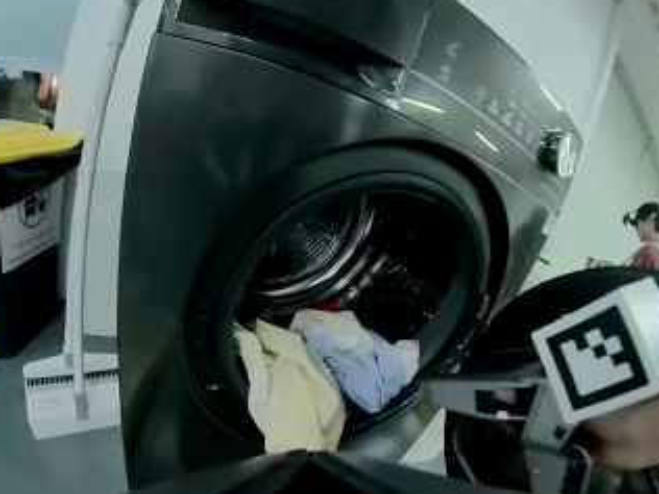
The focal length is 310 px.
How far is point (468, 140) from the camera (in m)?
0.286
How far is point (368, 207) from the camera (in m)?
0.803
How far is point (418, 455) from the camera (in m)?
0.806
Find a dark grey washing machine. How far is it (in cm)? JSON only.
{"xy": [336, 140], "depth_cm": 25.2}
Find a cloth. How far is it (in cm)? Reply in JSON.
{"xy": [370, 369], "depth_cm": 47.3}
